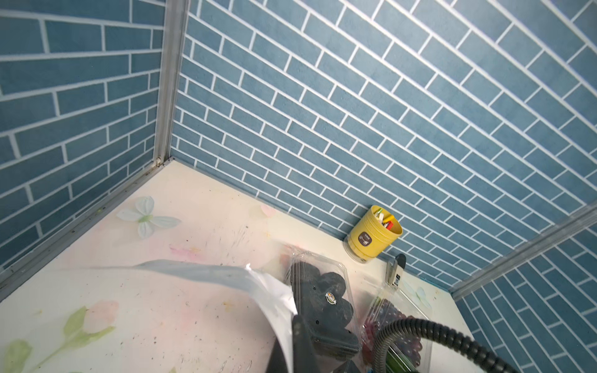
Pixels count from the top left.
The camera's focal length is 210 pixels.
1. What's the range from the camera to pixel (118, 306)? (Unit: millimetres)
334
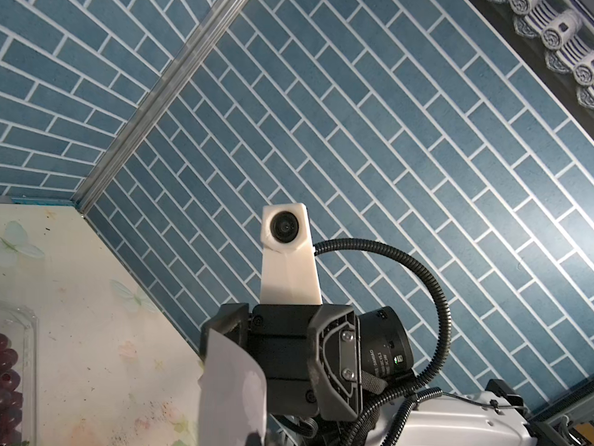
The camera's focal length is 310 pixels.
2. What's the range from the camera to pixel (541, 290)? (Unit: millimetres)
657
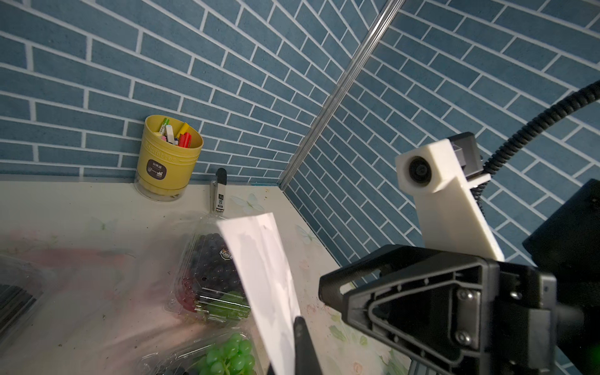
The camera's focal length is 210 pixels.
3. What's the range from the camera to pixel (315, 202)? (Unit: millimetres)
867
